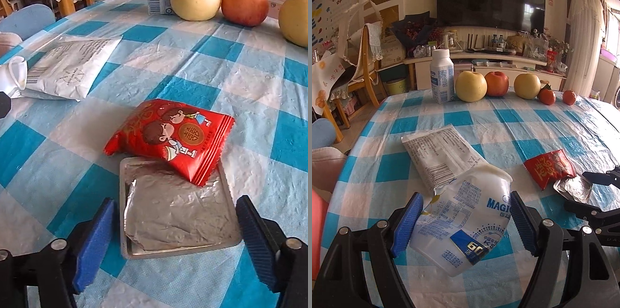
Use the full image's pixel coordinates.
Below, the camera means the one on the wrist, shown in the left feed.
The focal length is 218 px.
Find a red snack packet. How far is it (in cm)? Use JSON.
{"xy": [175, 136], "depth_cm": 12.8}
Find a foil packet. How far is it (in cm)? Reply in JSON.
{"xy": [175, 215], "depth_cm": 10.9}
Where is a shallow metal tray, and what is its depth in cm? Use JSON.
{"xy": [179, 250], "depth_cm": 9.9}
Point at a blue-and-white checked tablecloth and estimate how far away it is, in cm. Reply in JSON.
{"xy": [303, 140], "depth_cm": 15.4}
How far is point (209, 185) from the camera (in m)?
0.122
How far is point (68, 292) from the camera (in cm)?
4.9
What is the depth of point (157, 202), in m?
0.113
